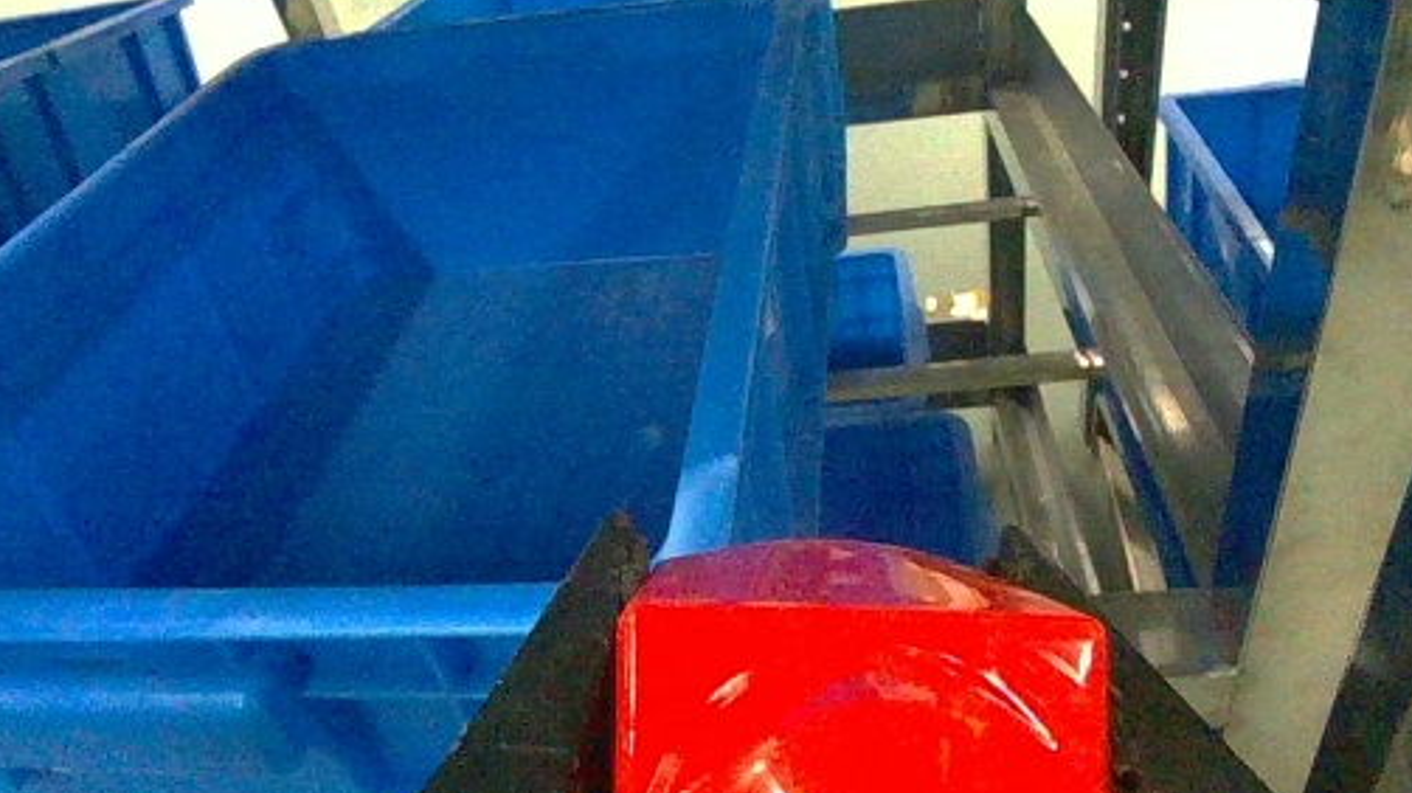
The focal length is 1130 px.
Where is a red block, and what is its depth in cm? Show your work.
Location: (876, 766)
Edges: (614, 743), (1109, 743)
Size in pixels = 1109 - 614 = 495 px
Real size ≈ 3.0 cm
Distance from the camera = focal length · real size / size in pixels = 1130 · 3.0 / 495 = 6.8 cm
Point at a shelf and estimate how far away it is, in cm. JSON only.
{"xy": [1396, 246], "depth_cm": 28.1}
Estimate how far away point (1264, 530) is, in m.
0.382
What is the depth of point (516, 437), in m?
0.582
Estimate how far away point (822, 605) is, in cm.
7.0
